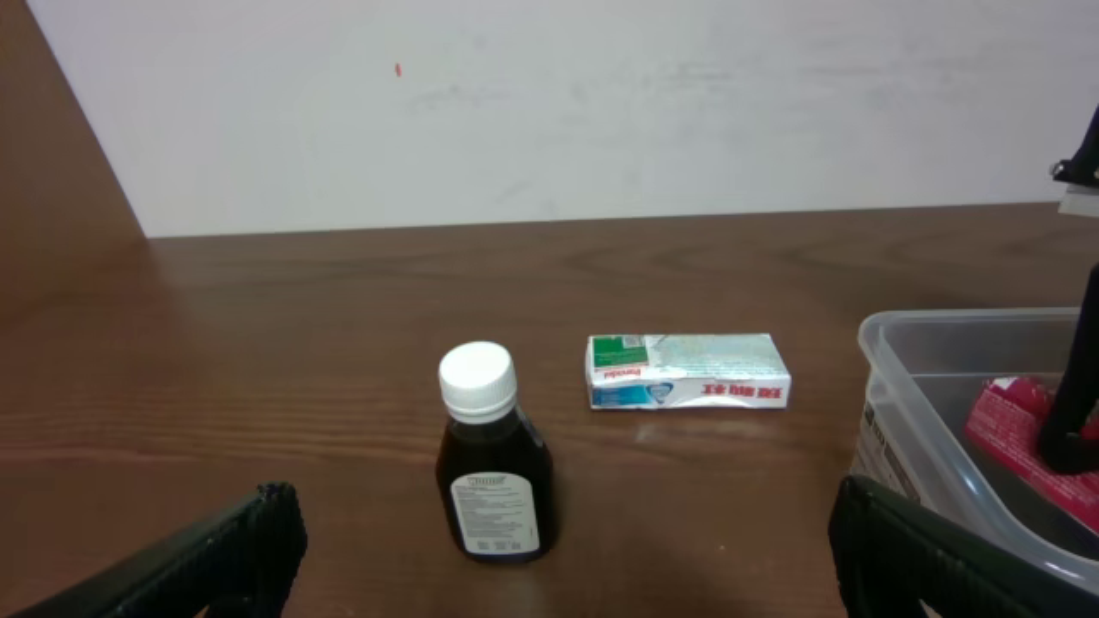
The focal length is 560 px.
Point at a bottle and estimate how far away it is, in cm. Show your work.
Pixel: (493, 466)
Edges: (440, 456), (546, 449)
Size in the image = √((546 − 440)² + (456 − 449)²) = 106 px
Physical size ≈ 4.7 cm
Distance from the camera = focal length × physical size ÷ size in the image = 560 × 4.7 ÷ 106 = 24.8 cm
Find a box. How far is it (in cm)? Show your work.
Pixel: (655, 371)
Edges: (586, 371), (787, 371)
Size in the image = 787 − 586 = 201 px
Physical size ≈ 11.9 cm
Distance from the camera = focal length × physical size ÷ size in the image = 560 × 11.9 ÷ 201 = 33.2 cm
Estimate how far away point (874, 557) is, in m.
0.082
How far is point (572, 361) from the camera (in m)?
0.399
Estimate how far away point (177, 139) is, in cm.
58.7
